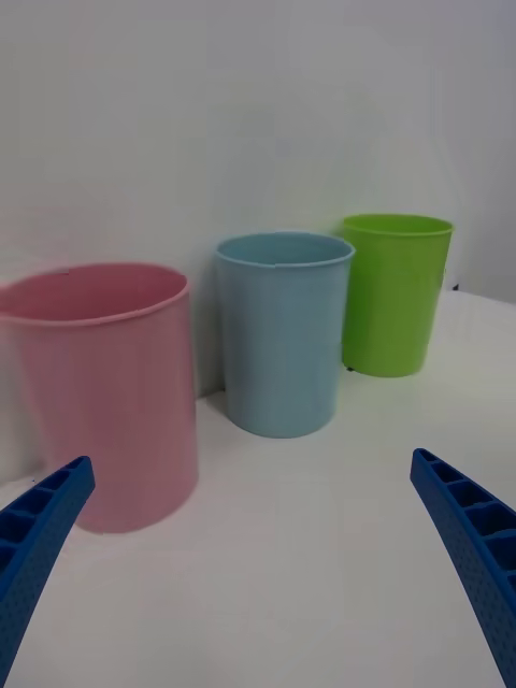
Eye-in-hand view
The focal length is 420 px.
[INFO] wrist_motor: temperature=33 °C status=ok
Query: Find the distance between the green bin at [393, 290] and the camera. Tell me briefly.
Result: Depth: 60.2 cm.
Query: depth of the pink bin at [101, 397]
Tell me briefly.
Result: I'd say 33.8 cm.
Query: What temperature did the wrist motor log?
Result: 33 °C
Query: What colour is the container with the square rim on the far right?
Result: Its rim is round; it's green.
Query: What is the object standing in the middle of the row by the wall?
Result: A light blue bin
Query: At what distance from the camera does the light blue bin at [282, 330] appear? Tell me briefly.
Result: About 46.5 cm from the camera.
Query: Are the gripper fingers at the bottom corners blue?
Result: Yes, both gripper fingers are blue.
